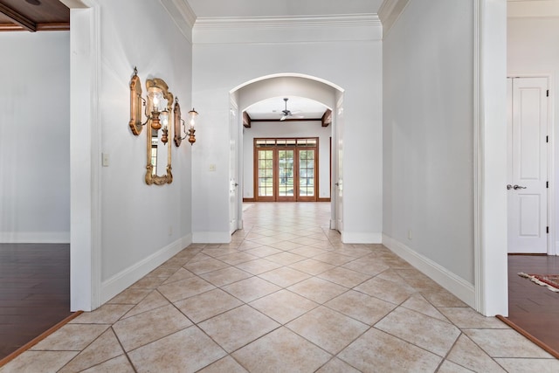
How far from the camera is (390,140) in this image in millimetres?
3865

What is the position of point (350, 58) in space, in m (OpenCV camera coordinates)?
(1.15, -2.05, 4.19)

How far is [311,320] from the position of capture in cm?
196

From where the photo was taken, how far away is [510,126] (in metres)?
3.51

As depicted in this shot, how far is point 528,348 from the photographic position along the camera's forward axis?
1616mm

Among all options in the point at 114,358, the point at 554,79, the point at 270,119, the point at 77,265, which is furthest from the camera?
the point at 270,119

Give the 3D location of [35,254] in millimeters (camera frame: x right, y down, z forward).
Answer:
(-3359, 937, 3584)

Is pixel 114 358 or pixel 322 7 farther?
pixel 322 7

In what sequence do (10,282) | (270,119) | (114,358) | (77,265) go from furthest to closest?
(270,119), (10,282), (77,265), (114,358)

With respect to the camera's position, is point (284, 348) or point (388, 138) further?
point (388, 138)

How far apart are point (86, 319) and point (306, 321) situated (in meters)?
1.66

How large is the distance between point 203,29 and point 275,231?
3.85 meters

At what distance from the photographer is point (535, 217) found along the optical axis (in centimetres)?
357

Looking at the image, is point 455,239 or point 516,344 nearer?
point 516,344

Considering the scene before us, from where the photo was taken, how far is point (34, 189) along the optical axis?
13.9ft

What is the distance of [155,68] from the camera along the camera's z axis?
10.4 feet

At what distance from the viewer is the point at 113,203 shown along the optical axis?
2395 mm

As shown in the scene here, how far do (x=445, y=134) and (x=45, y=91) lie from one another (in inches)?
225

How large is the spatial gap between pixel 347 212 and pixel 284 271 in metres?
1.71

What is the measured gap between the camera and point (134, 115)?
266cm

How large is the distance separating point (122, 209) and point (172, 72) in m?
2.09

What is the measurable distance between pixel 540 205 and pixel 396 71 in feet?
8.79

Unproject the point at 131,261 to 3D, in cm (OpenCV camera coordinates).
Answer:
(-151, 77, 266)
